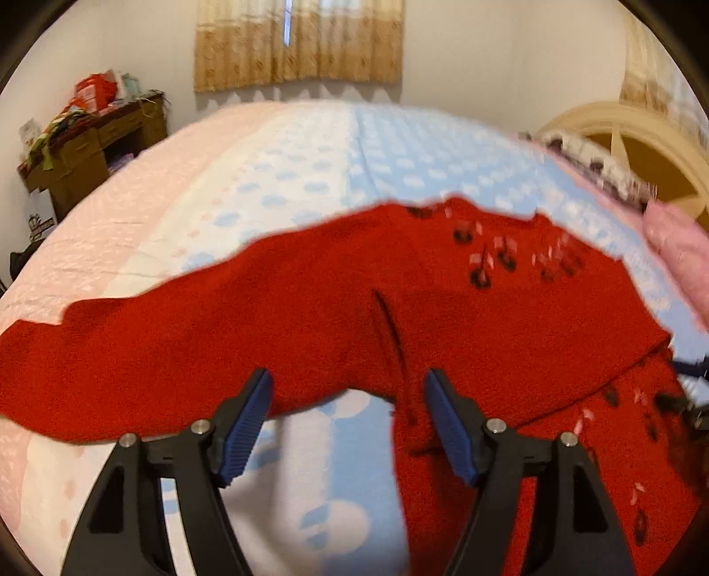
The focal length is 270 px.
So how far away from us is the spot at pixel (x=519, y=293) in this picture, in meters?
0.193 meters

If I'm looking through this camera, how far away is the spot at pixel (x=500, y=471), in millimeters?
53 millimeters

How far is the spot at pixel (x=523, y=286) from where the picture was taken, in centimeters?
20.4 centimeters

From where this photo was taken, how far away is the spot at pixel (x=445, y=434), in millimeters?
86 millimeters

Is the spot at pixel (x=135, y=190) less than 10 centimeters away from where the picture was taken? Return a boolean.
False

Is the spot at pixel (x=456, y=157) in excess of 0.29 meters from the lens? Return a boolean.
True

